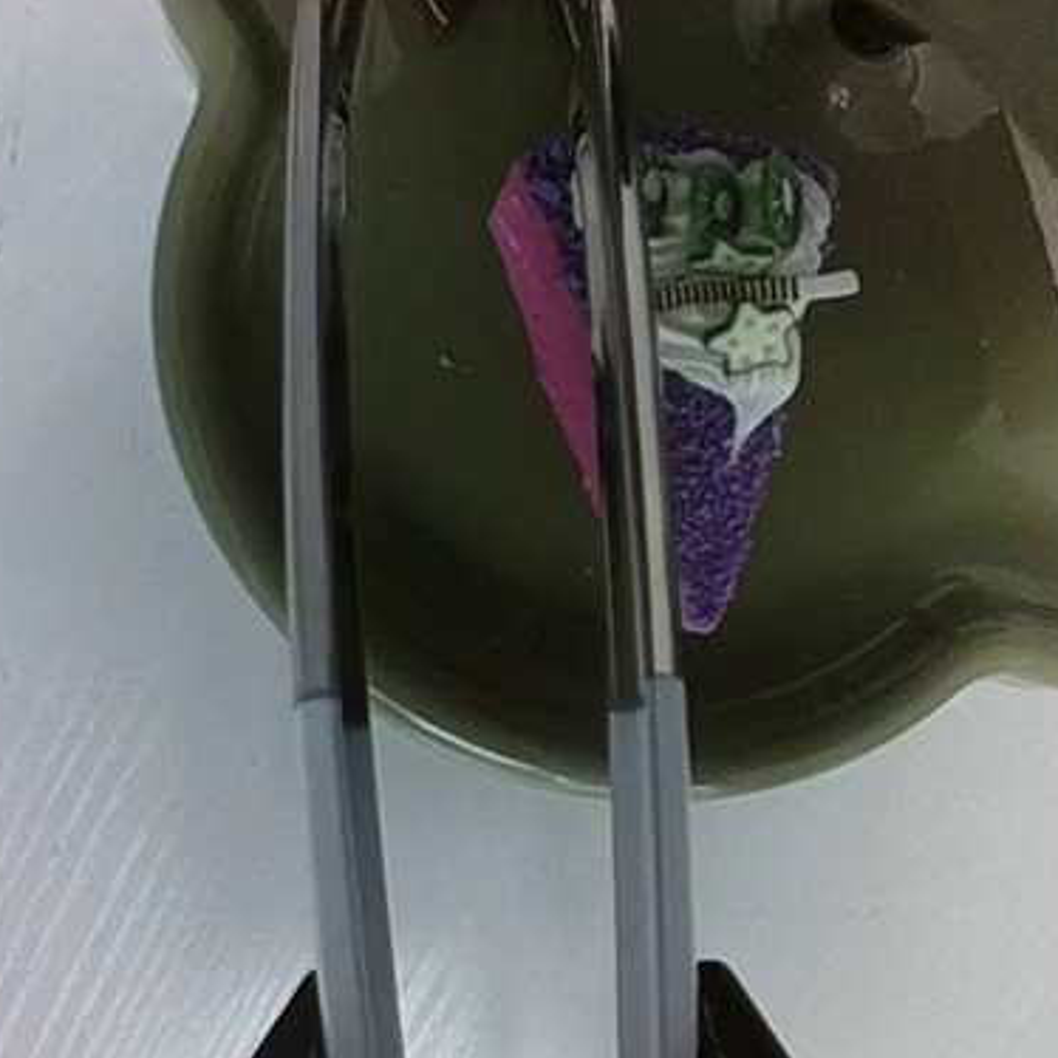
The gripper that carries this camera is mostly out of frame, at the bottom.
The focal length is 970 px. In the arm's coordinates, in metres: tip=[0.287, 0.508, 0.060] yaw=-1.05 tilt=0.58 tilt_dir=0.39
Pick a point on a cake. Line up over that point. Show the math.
Cake: at (702, 445)
Where the gripper would land: (491, 878)
Offset right in the picture ≈ 0.028 m
Offset up in the picture ≈ 0.066 m
Picture right, in the arm's axes = (cos(yaw), sin(yaw)) = (cos(-1.05), sin(-1.05)) = (0.498, -0.867)
Picture up, in the arm's axes = (-sin(yaw), cos(yaw)) = (0.867, 0.498)
Move = offset right × picture right + offset up × picture up = 0.028 × (0.498, -0.867) + 0.066 × (0.867, 0.498) = (0.071, 0.009) m
Target = tip + move = (0.287, 0.508) + (0.071, 0.009) = (0.358, 0.517) m
Length of the move = √(0.071² + 0.009²) = 0.072 m
Lined up to begin with (within 0.02 m)? 0.072 ≥ 0.02, so no
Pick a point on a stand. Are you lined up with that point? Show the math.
Stand: at (448, 490)
Where the gripper would land: (491, 878)
Offset right in the picture ≈ -0.006 m
Offset up in the picture ≈ 0.062 m
Picture right, in the arm's axes = (cos(yaw), sin(yaw)) = (cos(-1.05), sin(-1.05)) = (0.498, -0.867)
Picture up, in the arm's axes = (-sin(yaw), cos(yaw)) = (0.867, 0.498)
Move = offset right × picture right + offset up × picture up = -0.006 × (0.498, -0.867) + 0.062 × (0.867, 0.498) = (0.051, 0.036) m
Target = tip + move = (0.287, 0.508) + (0.051, 0.036) = (0.338, 0.544) m
Length of the move = √(0.051² + 0.036²) = 0.062 m
Lined up (within 0.02 m)? 0.062 ≥ 0.02, so no
